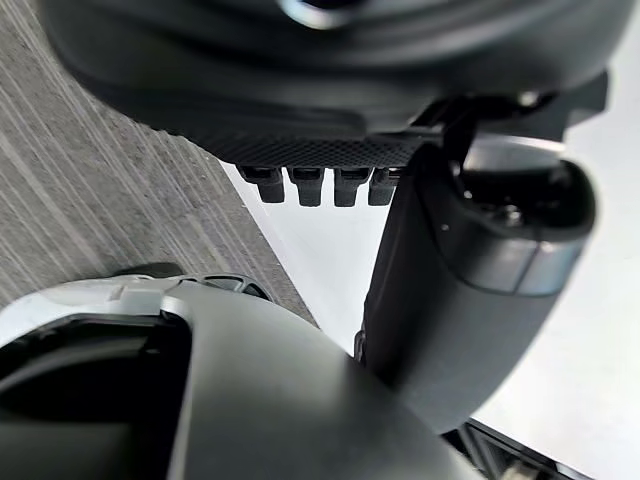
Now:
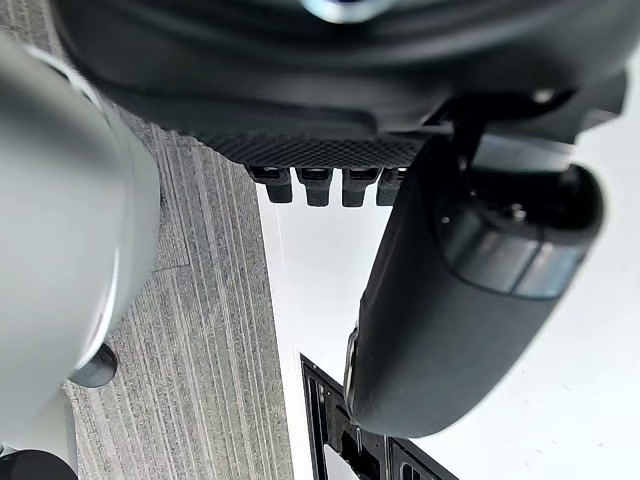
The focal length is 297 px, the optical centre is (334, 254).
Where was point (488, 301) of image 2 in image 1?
on the gripper
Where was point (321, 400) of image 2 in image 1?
hidden
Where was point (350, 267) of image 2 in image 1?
[363, 282]
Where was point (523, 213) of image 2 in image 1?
on the gripper
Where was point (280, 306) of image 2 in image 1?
[321, 319]
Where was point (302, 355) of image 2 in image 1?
hidden
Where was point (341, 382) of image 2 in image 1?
hidden
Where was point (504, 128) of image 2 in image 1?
on the gripper
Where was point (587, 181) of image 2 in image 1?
on the gripper
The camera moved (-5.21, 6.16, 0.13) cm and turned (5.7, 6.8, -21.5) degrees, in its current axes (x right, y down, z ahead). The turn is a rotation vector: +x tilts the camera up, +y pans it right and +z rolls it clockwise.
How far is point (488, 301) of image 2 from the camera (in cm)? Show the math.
Match in image 1: it moves with the camera, so can't triangulate
Depth ~ 4.6 cm
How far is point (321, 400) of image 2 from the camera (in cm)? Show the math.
Match in image 1: hidden, so can't triangulate
Depth ~ 56.0 cm
